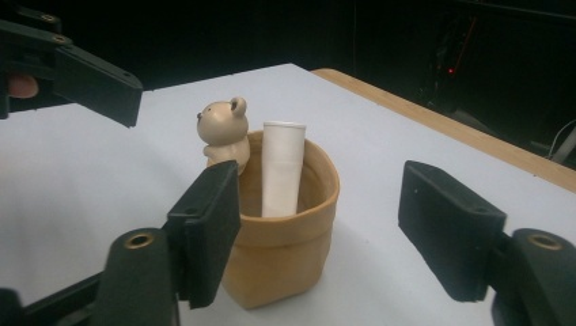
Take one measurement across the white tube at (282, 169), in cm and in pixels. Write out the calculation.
Physical size ~ 2.1 cm
Endpoints: (262, 169), (300, 169)
Size in pixels = 300 - 262 = 38 px
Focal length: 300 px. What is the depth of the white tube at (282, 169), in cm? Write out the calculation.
Distance = focal length * physical size / size in pixels = 300 * 2.1 / 38 = 16.6 cm
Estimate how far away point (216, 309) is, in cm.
17.0
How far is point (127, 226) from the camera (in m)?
0.21
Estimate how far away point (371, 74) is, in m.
1.44
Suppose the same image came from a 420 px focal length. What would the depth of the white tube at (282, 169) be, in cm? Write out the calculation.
Distance = focal length * physical size / size in pixels = 420 * 2.1 / 38 = 23.2 cm
